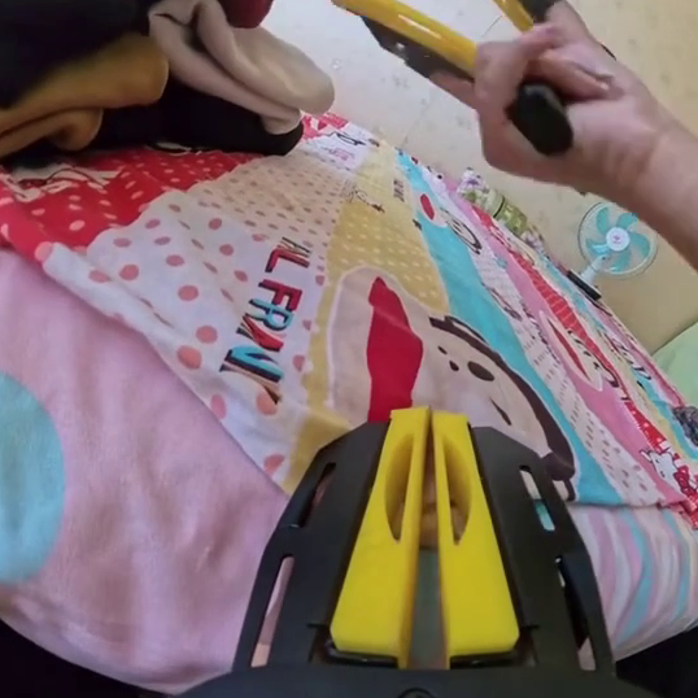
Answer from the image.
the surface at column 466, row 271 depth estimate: 51.5 centimeters.
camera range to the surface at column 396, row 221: 50.1 centimeters.
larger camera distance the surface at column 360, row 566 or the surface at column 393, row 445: The surface at column 393, row 445.
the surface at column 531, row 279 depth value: 85.2 centimeters.
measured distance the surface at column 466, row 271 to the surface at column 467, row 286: 8.4 centimeters.
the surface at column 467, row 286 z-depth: 44.1 centimeters.
